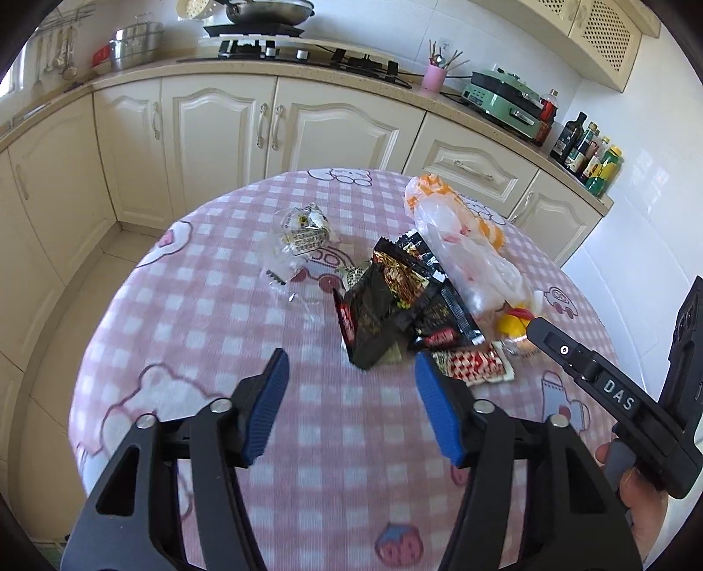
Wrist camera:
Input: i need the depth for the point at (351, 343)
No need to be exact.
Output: 6 inches
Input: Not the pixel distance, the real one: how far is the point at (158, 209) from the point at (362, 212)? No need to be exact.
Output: 42 inches
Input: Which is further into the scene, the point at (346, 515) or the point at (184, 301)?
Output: The point at (184, 301)
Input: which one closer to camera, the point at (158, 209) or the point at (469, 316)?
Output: The point at (469, 316)
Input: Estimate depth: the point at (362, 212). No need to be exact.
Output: 10 inches
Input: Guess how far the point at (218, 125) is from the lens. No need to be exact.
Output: 26 inches
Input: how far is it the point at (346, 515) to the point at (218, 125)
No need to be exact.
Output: 36 inches
